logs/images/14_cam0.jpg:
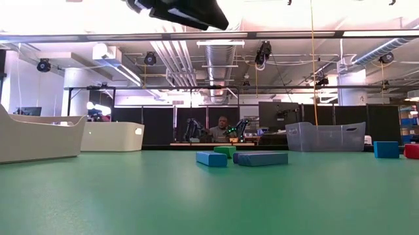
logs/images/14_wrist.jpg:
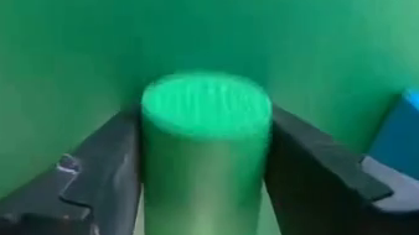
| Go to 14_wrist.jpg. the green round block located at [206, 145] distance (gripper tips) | 2.8 centimeters |
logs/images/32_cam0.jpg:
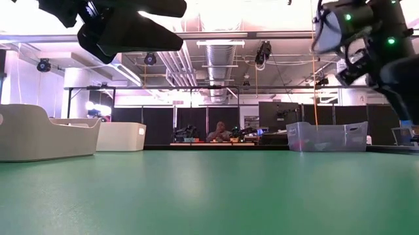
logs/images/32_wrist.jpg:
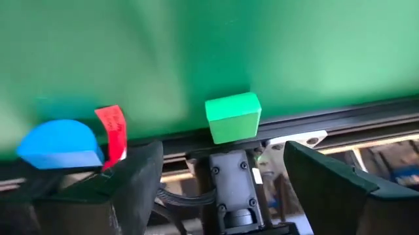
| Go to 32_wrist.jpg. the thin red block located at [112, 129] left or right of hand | left |
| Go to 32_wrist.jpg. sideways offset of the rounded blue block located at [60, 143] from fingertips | 10.3 centimeters left |
